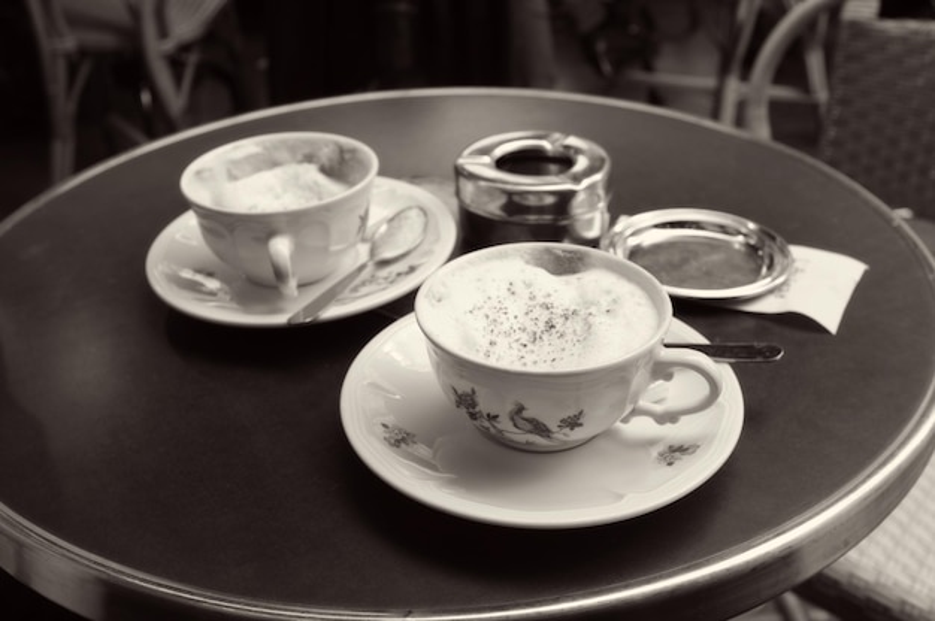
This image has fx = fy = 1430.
Prompt: Length of the straight line joining the white saucer at (511, 476) and the second white cup at (283, 203)? No need to be exact.
Response: 20 cm

Prompt: Checking: how far is the cappuccino cup at (553, 344) from my camera right now? No need to be exact.
Response: 58 cm

Prompt: The white saucer at (511, 476) and the second white cup at (283, 203): how much farther off is the second one? No need to be exact.
Response: 13 cm

Prompt: Camera-wise, the surface at (710, 494) or the surface at (118, 341), which is closer?
Response: the surface at (710, 494)

Prompt: Find the depth of the surface at (69, 276). No need to be exact.
Response: 75 cm

